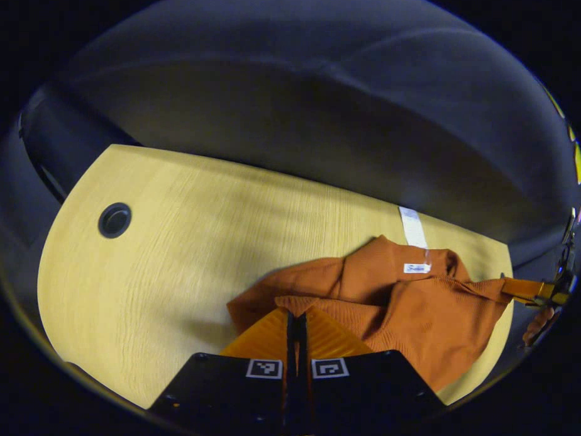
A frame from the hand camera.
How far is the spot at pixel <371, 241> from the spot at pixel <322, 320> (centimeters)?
They're about 14.1 cm apart.
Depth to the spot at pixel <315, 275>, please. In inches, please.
The depth is 7.2 in.
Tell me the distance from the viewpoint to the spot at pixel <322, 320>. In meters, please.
0.107 m from the camera.
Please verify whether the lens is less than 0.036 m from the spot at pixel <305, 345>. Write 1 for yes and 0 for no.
0
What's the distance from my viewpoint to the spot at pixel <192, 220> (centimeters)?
About 19.8 cm from the camera.
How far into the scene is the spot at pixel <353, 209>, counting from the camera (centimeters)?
Close to 23.9 cm.
